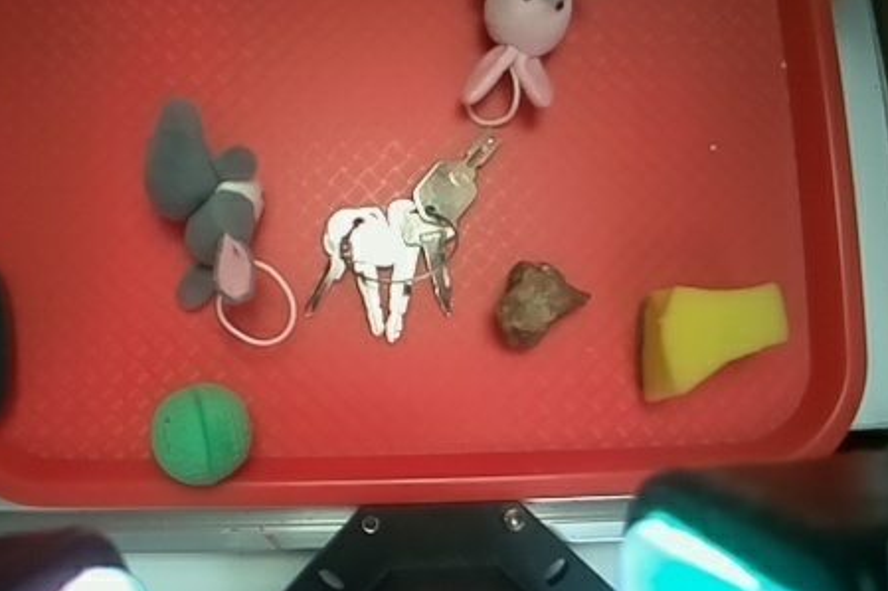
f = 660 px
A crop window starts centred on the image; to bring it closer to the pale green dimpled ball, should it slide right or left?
Left

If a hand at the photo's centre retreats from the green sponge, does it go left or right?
Left

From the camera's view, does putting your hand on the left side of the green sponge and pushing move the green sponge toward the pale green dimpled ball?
No

